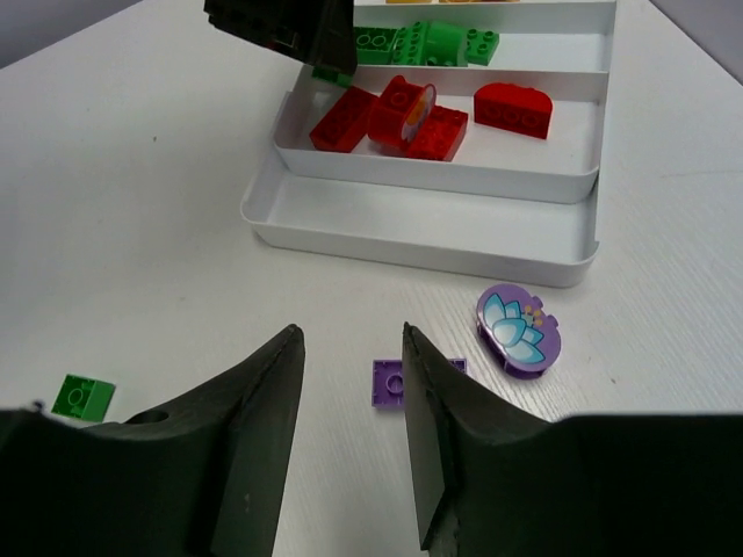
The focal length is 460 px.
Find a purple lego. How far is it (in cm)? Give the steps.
Pixel: (523, 337)
Edges: (487, 291), (548, 366)
Apparent size = sqrt((548 - 487)^2 + (366 - 291)^2) = 97 px
True size ≈ 6.1 cm
Distance from the camera = focal length * true size / apparent size = 460 * 6.1 / 97 = 28.9 cm
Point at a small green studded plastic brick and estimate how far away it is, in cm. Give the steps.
Pixel: (84, 399)
Edges: (59, 393), (108, 404)
Apparent size = sqrt((108 - 59)^2 + (404 - 393)^2) = 50 px
True size ≈ 3.9 cm
Distance from the camera = focal length * true size / apparent size = 460 * 3.9 / 50 = 35.9 cm
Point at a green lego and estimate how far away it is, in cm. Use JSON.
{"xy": [375, 41], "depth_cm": 43.4}
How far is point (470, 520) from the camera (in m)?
0.062
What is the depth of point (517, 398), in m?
0.309
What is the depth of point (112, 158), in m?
0.487
